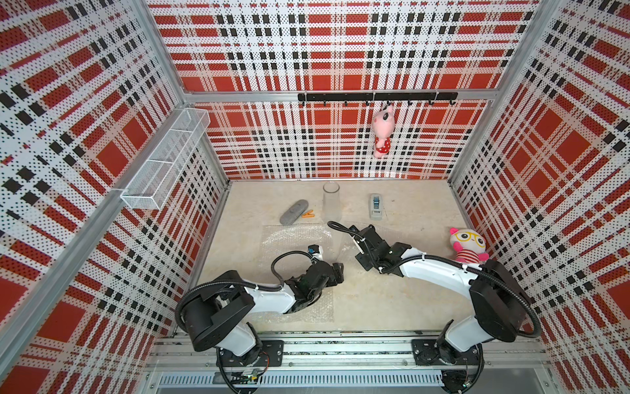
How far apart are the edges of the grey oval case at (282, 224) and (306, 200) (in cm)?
16.3
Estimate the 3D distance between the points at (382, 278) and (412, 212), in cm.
36.5
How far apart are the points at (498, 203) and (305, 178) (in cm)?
87.9
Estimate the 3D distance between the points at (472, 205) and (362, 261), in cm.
67.4
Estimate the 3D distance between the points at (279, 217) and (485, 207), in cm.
89.3
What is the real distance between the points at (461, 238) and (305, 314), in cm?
65.3
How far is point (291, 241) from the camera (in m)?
1.01
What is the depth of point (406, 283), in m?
0.90
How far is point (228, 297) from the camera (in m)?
0.50
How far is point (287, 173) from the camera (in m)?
1.27
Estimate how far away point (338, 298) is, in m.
0.86
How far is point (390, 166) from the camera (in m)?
1.25
